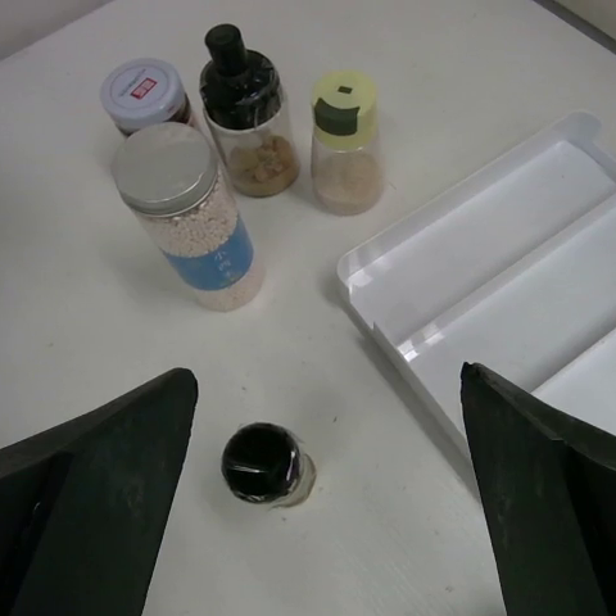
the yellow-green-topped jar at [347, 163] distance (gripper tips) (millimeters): 267
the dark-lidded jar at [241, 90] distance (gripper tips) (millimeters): 275
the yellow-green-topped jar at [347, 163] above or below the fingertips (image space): above
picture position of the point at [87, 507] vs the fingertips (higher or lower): lower
